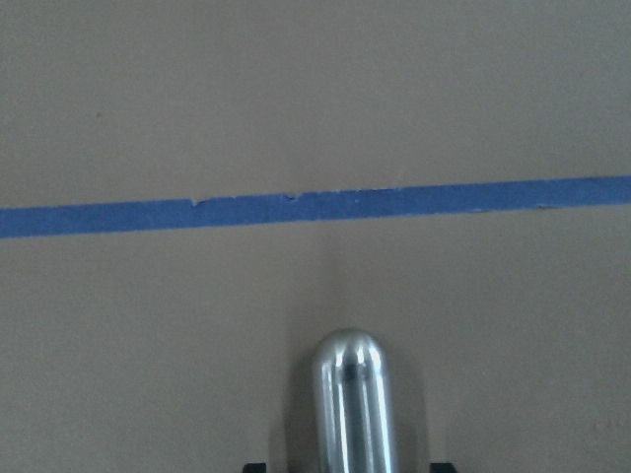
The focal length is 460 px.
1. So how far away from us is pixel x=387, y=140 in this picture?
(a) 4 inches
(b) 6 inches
b
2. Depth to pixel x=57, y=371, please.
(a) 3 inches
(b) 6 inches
b
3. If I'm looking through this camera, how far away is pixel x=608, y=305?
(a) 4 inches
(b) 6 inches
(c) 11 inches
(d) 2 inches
b
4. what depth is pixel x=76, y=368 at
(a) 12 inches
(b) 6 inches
b
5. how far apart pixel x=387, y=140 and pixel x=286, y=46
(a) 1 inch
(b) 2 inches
b
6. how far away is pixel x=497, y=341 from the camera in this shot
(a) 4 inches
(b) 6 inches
b
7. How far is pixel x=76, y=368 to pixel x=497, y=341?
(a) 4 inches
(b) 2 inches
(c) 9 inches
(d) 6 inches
d
